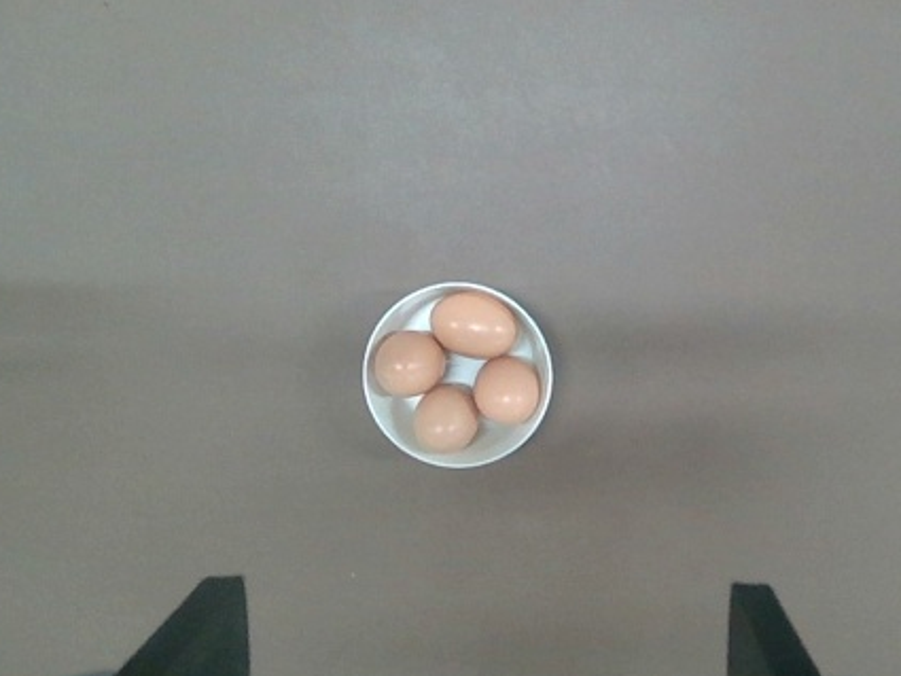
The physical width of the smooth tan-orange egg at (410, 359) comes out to 4.3 centimetres.
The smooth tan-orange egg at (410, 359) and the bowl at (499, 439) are 8.0 centimetres apart.
